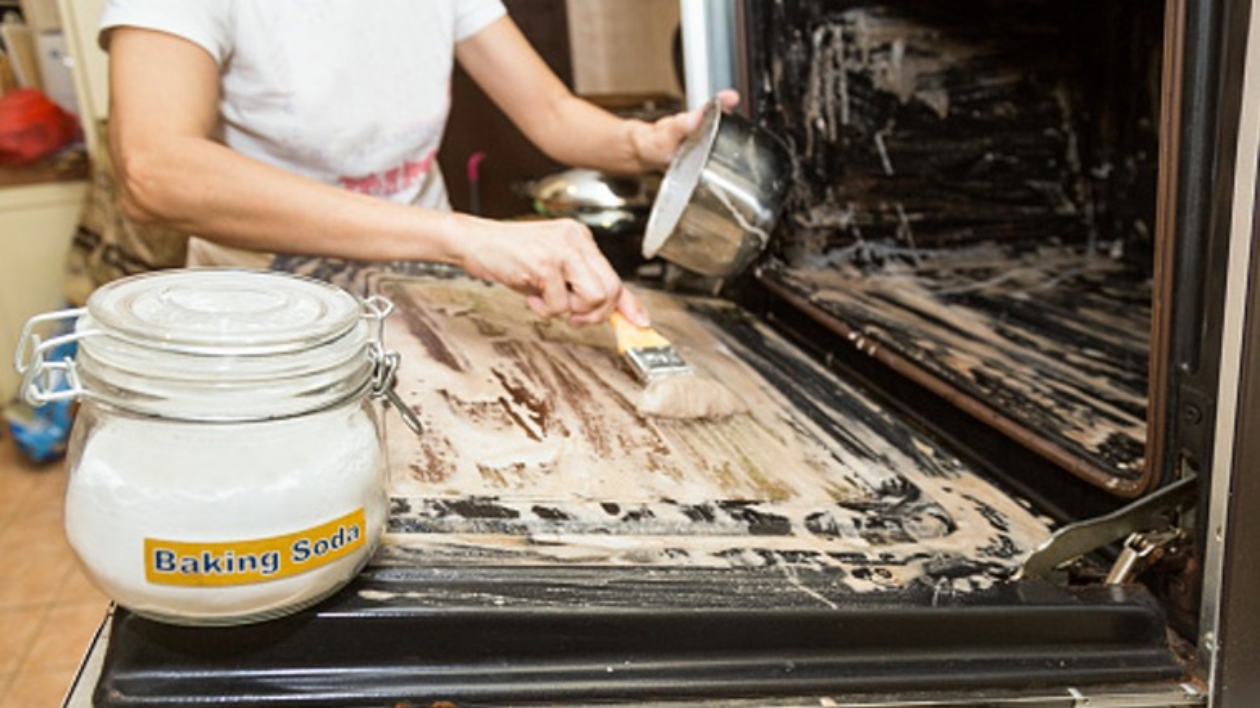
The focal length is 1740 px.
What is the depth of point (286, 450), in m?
0.67
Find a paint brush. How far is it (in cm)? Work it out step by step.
Location: (669, 377)
Opposite edges: (609, 322), (719, 417)
Apparent size = sqrt((719 - 609)^2 + (417 - 322)^2) = 145 px
Real size ≈ 8.1 cm
Depth = focal length * real size / apparent size = 1740 * 8.1 / 145 = 97.2 cm
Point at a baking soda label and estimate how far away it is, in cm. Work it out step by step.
Location: (252, 555)
Opposite edges: (144, 571), (365, 539)
Apparent size = sqrt((365 - 144)^2 + (571 - 539)^2) = 223 px
Real size ≈ 8.6 cm
Depth = focal length * real size / apparent size = 1740 * 8.6 / 223 = 67.1 cm
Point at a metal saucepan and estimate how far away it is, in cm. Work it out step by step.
Location: (719, 196)
Opposite edges: (684, 267), (753, 125)
Apparent size = sqrt((753 - 684)^2 + (267 - 125)^2) = 158 px
Real size ≈ 10.3 cm
Depth = focal length * real size / apparent size = 1740 * 10.3 / 158 = 113.4 cm
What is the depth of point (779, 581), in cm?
76.7
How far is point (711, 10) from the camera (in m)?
1.24
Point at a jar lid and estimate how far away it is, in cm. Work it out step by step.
Location: (225, 343)
Opposite edges: (79, 343), (370, 346)
Apparent size = sqrt((370 - 79)^2 + (346 - 343)^2) = 291 px
Real size ≈ 11.2 cm
Depth = focal length * real size / apparent size = 1740 * 11.2 / 291 = 67.0 cm
